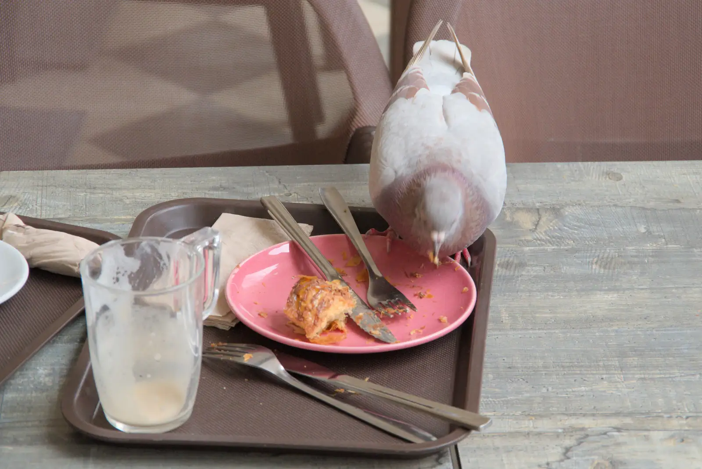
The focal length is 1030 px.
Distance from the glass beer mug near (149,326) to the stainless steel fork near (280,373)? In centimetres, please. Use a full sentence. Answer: The 3D distance between the stainless steel fork near (280,373) and the glass beer mug near (149,326) comes to 13.0 centimetres.
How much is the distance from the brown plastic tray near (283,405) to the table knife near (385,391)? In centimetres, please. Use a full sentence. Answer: Going straight from the brown plastic tray near (283,405) to the table knife near (385,391) covers 7.9 centimetres.
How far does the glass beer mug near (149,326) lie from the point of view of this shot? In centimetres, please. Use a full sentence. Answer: In camera coordinates, the glass beer mug near (149,326) has a depth of 72.1 centimetres.
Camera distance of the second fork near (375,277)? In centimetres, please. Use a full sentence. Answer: Looking through the camera, the second fork near (375,277) is about 95.3 centimetres away.
